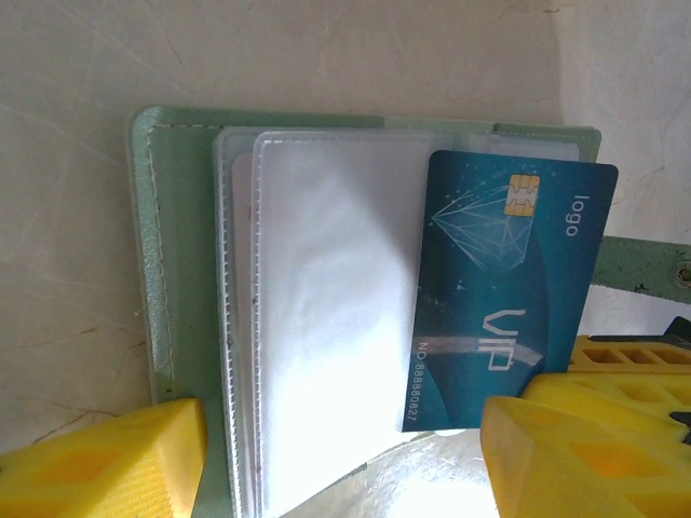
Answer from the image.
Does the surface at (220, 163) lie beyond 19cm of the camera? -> No
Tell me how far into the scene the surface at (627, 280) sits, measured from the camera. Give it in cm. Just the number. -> 16.5
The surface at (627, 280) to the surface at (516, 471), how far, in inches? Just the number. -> 4.9
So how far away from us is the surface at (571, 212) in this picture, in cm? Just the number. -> 11.4
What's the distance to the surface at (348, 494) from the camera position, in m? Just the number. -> 0.134
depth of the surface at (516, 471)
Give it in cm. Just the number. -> 7.7
